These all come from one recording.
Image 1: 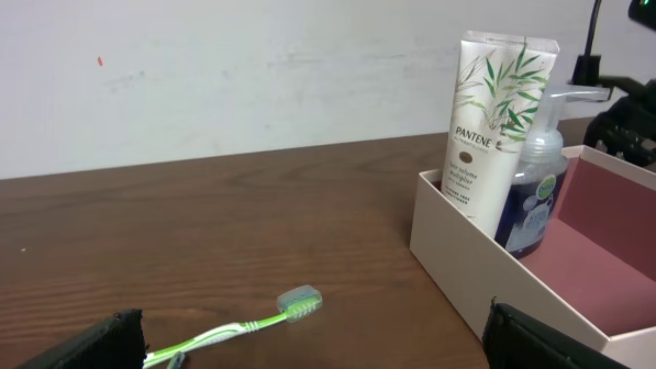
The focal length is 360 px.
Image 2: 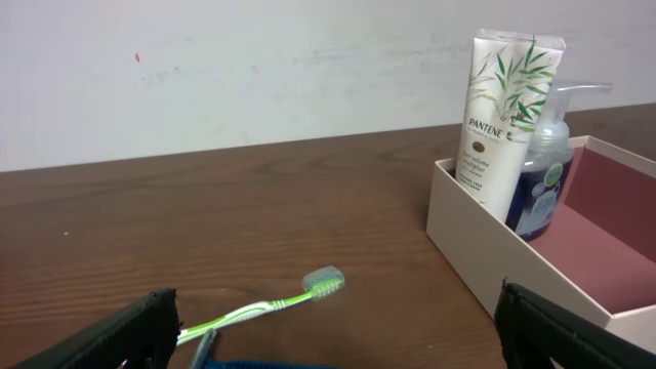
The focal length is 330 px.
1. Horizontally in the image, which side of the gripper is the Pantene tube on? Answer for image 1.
right
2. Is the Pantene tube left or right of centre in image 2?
right
